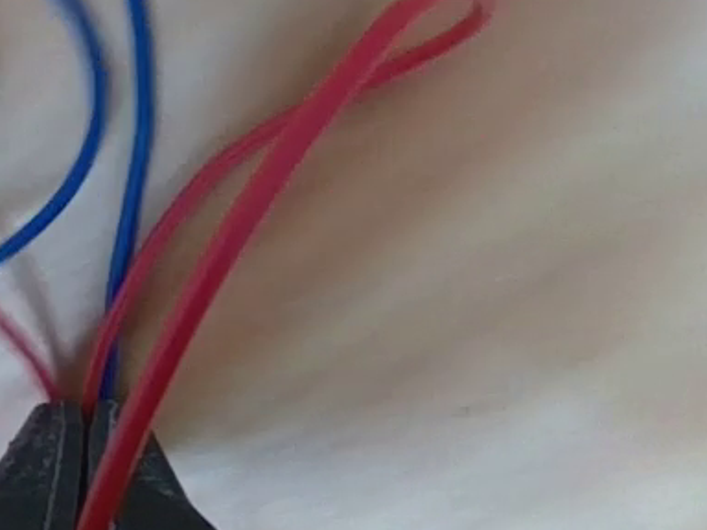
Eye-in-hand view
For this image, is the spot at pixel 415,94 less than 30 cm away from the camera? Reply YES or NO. YES.
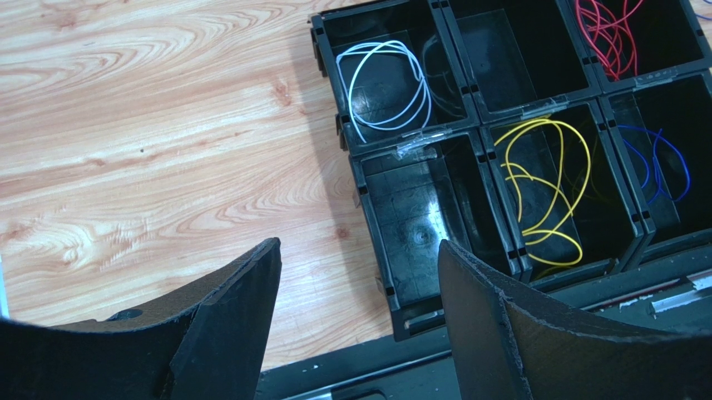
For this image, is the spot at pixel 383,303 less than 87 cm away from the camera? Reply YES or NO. YES.
